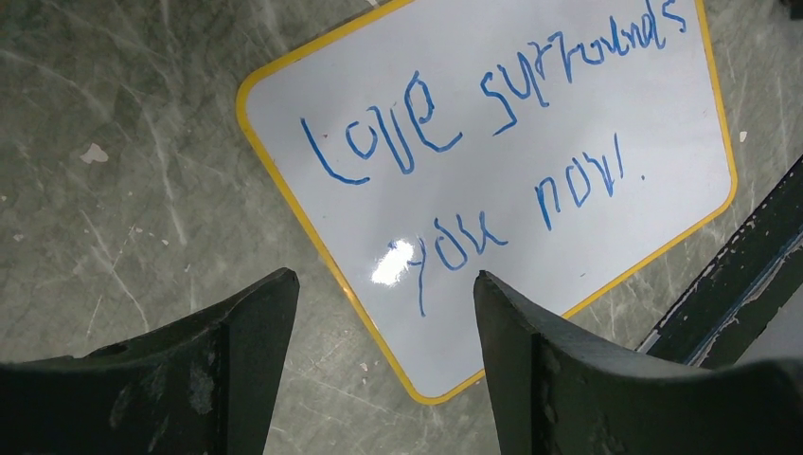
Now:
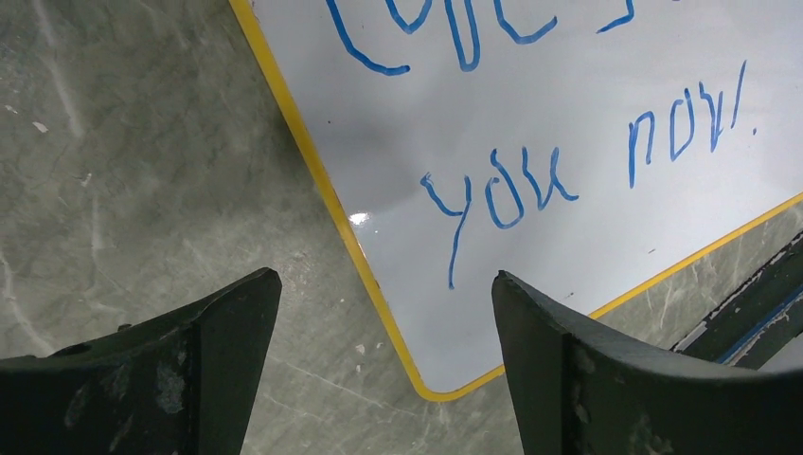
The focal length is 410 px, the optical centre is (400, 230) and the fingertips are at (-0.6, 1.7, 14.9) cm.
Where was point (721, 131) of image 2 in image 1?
[613, 181]
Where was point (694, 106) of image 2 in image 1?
[584, 168]
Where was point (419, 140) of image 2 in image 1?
[382, 220]
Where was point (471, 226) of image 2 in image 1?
[429, 270]
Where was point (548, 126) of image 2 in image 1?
[473, 198]
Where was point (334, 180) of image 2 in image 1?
[331, 251]
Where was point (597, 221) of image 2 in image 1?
[528, 257]
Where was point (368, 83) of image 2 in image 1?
[345, 191]
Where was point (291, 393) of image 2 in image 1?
[318, 402]
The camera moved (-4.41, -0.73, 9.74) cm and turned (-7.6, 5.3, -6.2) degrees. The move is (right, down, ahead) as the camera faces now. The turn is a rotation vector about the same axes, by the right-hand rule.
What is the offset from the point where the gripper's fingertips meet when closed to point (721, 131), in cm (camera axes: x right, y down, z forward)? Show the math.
Same point in image 1: (613, 181)
Lens distortion: small
Without the rotation = (613, 181) rotated by (7.6, -5.3, 6.2) degrees = (578, 149)
Shift in x = 578 - 721 = -143 px
Pixels from centre = 578 - 400 = 178 px
Depth = (focal length * move right - pixels from centre * move ahead) / shift = (410 * (-4.41) - 178 * 9.74) / (-143) = (-1808.1 - 1733.72) / (-143) = -3541.82 / (-143) = 24.8 cm
Right of the camera ≈ 19.7 cm
Down from the camera ≈ -6.1 cm
Offset = (right, down, depth) - fingertips = (19.7, -6.1, 24.8) - (-0.6, 1.7, 14.9) = (20.3, -7.8, 9.9) cm
Between the fingers? no
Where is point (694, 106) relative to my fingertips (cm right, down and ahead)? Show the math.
Same point in image 1: (584, 168)
Lens distortion: small
Without the rotation = (584, 168) rotated by (7.6, -5.3, 6.2) degrees = (553, 133)
Shift in x = 553 - 694 = -141 px
Pixels from centre = 553 - 400 = 153 px
Depth = (focal length * move right - pixels from centre * move ahead) / shift = (410 * (-4.41) - 153 * 9.74) / (-141) = (-1808.1 - 1490.22) / (-141) = -3298.32 / (-141) = 23.4 cm
Right of the camera ≈ 17.0 cm
Down from the camera ≈ -7.1 cm
Offset = (right, down, depth) - fingertips = (17.0, -7.1, 23.4) - (-0.6, 1.7, 14.9) = (17.6, -8.8, 8.5) cm
Between the fingers? no
